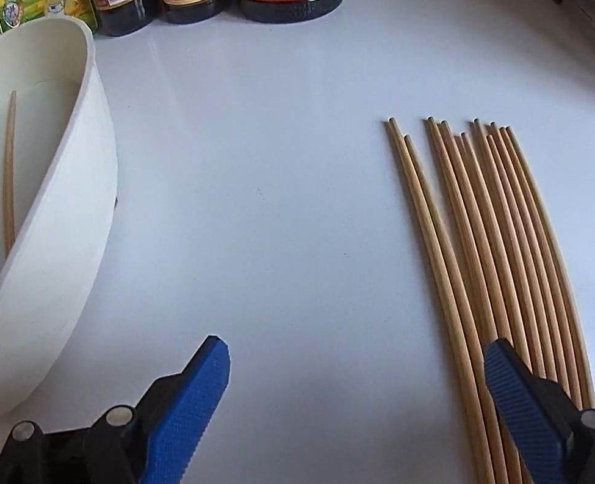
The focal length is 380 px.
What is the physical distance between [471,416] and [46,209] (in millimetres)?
202

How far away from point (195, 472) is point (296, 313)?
93 millimetres

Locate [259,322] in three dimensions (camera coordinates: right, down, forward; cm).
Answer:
(-1.9, 3.9, 17.7)

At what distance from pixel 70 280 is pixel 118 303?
38 millimetres

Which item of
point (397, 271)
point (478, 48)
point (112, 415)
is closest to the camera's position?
point (112, 415)

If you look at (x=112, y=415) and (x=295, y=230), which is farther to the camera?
(x=295, y=230)

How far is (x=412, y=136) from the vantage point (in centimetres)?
22.0

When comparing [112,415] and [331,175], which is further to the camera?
[331,175]

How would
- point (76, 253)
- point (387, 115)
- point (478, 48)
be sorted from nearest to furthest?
point (76, 253) → point (387, 115) → point (478, 48)

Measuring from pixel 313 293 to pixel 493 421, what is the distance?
4.26 inches

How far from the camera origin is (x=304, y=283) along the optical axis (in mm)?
184

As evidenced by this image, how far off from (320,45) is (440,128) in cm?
11.9

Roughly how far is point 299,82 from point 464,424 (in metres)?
0.234

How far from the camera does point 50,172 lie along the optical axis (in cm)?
12.3

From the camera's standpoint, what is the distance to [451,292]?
0.172 metres

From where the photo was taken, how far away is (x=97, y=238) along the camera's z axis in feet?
0.571

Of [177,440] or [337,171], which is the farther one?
[337,171]

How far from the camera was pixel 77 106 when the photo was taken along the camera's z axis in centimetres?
13.8

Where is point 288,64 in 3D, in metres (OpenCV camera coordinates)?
(-0.010, -0.131, 0.256)

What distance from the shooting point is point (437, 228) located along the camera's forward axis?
0.620 ft

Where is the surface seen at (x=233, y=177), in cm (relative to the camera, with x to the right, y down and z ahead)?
(-3.8, -3.7, 21.4)

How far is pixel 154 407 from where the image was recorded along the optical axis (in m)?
0.080

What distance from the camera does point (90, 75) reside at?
5.81 inches
